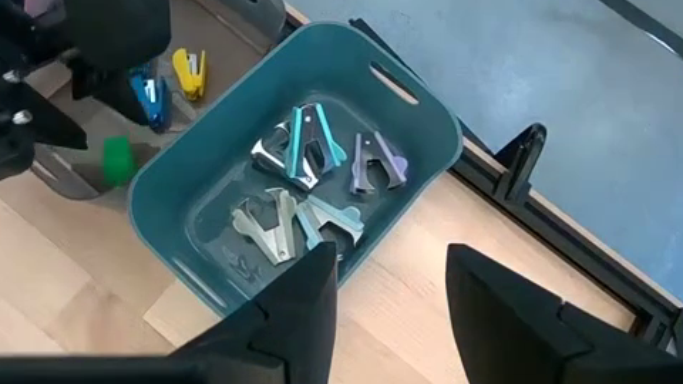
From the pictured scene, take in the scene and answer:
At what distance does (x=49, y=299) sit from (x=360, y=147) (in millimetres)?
256

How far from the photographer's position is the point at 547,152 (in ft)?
4.451

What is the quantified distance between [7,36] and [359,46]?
21.1cm

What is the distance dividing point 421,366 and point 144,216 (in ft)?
0.746

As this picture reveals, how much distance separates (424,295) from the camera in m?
0.368

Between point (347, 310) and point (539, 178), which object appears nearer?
point (347, 310)

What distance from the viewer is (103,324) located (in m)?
0.337

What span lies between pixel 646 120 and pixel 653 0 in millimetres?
471

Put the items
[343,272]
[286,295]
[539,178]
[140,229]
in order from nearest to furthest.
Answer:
[286,295], [140,229], [343,272], [539,178]

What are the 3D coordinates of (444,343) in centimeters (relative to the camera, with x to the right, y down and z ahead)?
(8.0, 11.8, 36.0)

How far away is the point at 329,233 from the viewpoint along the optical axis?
356mm

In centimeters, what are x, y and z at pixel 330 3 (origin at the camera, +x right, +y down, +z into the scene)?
(-3.2, -57.9, 141.2)

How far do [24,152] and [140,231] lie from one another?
79 mm

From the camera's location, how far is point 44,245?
34.6cm

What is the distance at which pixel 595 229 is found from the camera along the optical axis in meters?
1.315

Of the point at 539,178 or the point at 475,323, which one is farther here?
the point at 539,178

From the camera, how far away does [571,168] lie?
1.354 metres

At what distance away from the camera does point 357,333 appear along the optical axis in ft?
1.164

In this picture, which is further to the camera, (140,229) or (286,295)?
(140,229)

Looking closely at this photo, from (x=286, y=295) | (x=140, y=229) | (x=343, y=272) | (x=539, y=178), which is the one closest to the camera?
(x=286, y=295)

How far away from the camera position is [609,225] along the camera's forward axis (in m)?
1.324

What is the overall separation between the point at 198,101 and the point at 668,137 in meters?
1.552

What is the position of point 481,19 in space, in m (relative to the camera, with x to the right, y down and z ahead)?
(0.448, -0.553, 1.458)
